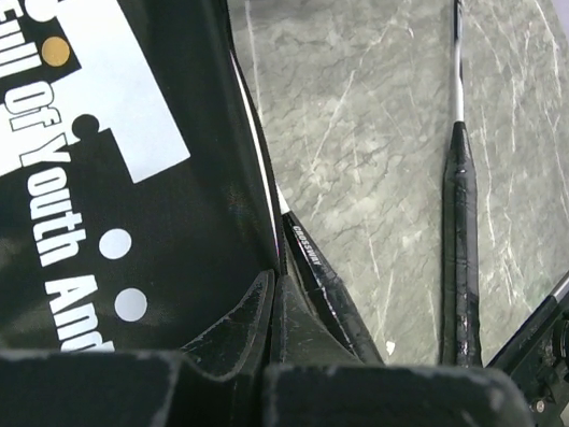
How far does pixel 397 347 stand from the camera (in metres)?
0.300

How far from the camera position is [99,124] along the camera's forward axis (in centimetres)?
17.5

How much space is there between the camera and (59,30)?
177 millimetres

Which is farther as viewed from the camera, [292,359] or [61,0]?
[61,0]

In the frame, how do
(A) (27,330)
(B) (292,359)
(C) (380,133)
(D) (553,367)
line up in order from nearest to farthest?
1. (B) (292,359)
2. (A) (27,330)
3. (C) (380,133)
4. (D) (553,367)

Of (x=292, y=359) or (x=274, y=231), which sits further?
(x=274, y=231)

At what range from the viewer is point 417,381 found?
0.105ft

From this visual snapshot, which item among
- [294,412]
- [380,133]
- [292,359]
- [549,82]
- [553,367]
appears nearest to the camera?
[294,412]

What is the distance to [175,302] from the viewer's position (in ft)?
0.562

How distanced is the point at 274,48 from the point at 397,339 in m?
0.224

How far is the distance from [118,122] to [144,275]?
6.4 centimetres

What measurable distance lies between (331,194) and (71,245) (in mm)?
176

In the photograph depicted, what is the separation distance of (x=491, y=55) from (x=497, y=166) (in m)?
0.116

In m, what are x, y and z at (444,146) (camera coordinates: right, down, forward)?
(0.138, -0.057, 0.362)

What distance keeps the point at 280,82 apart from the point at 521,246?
10.84 inches

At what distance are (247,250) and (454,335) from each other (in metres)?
0.210

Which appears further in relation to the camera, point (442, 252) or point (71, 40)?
point (442, 252)

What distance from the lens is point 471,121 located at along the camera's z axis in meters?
0.386

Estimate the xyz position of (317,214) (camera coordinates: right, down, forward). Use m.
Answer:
(0.023, 0.001, 0.288)

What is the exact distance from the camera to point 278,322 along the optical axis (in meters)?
0.097

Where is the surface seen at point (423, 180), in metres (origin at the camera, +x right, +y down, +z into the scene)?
(0.113, -0.027, 0.342)

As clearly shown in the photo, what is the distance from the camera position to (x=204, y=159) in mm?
180

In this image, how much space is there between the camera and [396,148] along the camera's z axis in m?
0.334
